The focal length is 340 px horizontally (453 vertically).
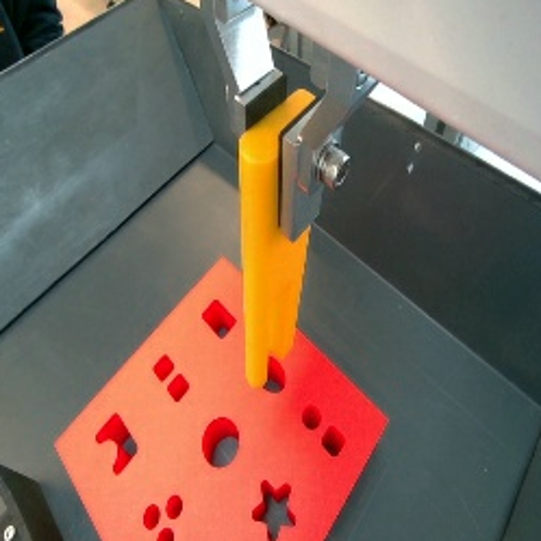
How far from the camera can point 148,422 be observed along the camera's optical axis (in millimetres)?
330

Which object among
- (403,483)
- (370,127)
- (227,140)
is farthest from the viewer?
(227,140)

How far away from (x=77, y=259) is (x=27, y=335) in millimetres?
99

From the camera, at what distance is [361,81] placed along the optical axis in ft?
0.332

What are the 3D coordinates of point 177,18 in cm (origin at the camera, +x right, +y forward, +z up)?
(-14.5, 51.8, 29.3)

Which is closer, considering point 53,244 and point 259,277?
point 259,277

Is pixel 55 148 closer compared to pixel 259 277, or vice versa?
pixel 259 277

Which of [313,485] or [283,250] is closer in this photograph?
[283,250]

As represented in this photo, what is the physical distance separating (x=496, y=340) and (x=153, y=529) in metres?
0.382

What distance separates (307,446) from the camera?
12.44 inches

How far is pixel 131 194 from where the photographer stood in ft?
1.711

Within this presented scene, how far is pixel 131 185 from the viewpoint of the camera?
52.1cm

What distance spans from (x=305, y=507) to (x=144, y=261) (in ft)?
1.079

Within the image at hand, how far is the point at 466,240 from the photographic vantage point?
0.367 meters

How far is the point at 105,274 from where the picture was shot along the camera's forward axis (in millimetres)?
476

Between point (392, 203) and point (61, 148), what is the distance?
1.478 ft

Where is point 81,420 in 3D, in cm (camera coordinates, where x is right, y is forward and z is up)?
(-19.1, 33.4, -11.4)

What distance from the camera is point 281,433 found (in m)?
0.322

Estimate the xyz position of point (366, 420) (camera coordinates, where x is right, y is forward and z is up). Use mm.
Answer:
(91, 325, -108)

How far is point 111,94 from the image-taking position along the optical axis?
0.499 m

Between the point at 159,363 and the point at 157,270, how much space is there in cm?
14.2

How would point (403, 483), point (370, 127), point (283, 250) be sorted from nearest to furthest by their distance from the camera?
point (283, 250) < point (403, 483) < point (370, 127)

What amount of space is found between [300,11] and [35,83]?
1.679 ft
